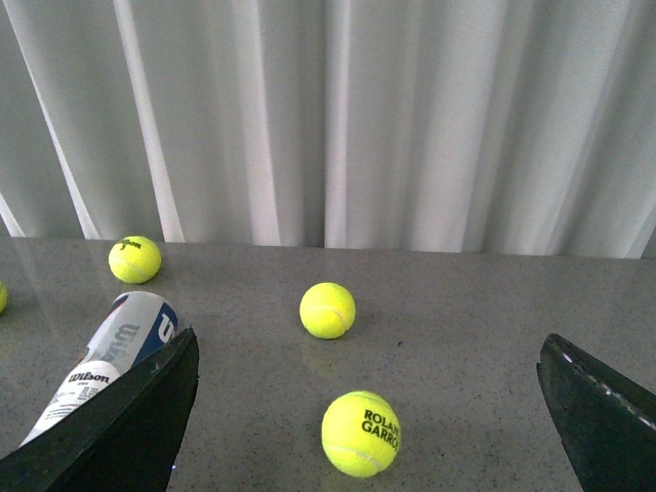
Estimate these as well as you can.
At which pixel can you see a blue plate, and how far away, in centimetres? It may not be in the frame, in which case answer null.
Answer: null
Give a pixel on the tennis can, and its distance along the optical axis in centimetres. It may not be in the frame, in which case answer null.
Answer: (x=113, y=349), 38.8 centimeters
